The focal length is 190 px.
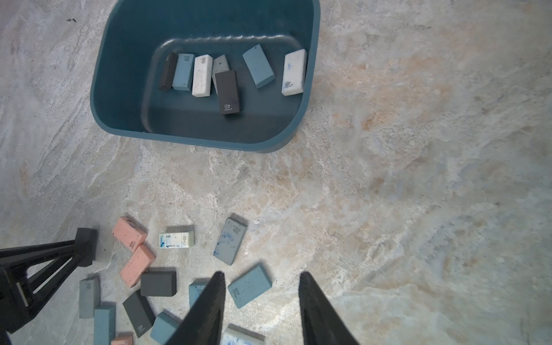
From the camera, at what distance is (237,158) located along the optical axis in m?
0.24

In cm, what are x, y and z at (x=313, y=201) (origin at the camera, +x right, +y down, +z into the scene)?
(5.5, 3.0, 21.4)

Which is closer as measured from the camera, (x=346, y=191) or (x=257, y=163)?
(x=346, y=191)

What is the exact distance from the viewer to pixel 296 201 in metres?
0.22

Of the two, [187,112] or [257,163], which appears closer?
[257,163]

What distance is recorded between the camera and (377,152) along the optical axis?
0.20m

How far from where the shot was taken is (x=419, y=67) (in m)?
0.21

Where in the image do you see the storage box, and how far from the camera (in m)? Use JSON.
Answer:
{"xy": [119, 74], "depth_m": 0.243}

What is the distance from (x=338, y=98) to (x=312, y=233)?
0.476 feet

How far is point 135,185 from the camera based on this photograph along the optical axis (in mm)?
270

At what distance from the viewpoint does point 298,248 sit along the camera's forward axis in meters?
0.21

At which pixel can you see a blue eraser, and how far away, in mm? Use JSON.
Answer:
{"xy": [250, 289], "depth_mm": 208}

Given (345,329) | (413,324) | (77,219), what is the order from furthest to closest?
(77,219) > (413,324) > (345,329)

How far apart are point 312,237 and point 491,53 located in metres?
0.25

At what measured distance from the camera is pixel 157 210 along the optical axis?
0.26 metres

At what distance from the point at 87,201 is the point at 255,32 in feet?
1.06

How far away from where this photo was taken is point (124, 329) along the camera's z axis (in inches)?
9.76

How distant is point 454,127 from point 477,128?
0.061 ft

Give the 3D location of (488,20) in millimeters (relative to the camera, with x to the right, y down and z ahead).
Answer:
(228, -143, 196)
